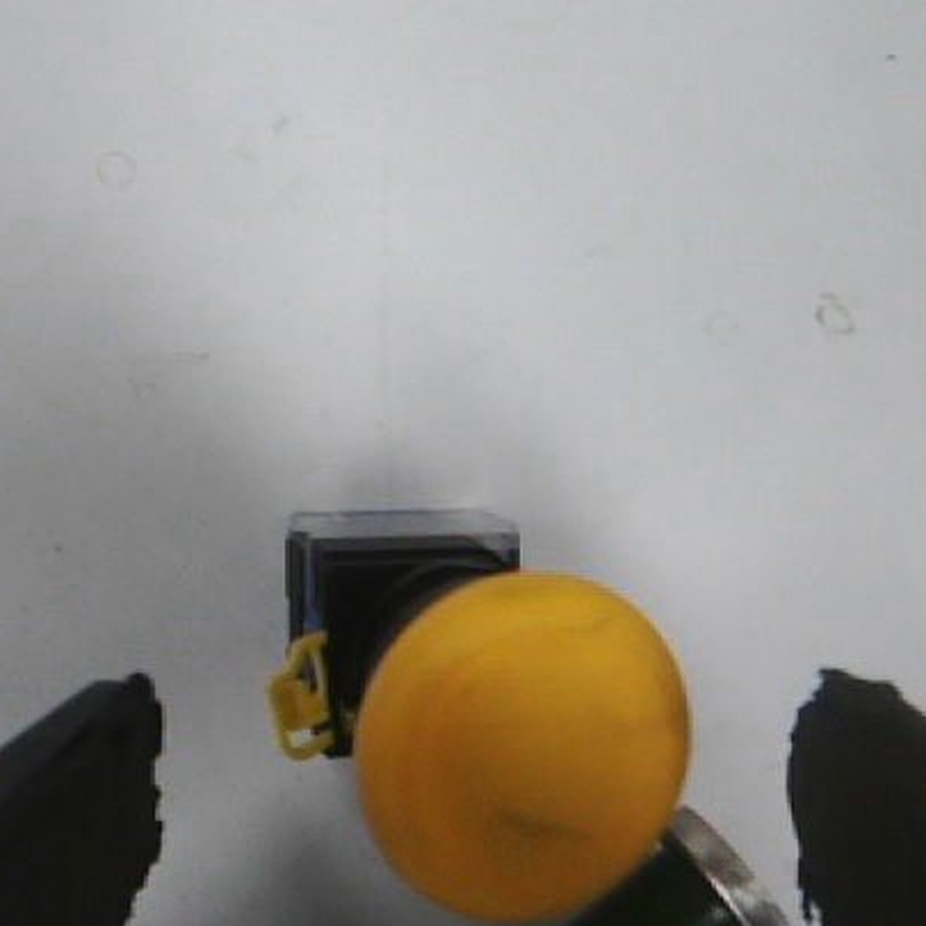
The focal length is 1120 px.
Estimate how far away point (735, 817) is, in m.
0.22
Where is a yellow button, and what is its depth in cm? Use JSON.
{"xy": [521, 724], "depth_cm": 11.9}
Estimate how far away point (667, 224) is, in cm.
19.8
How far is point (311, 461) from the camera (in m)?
0.18
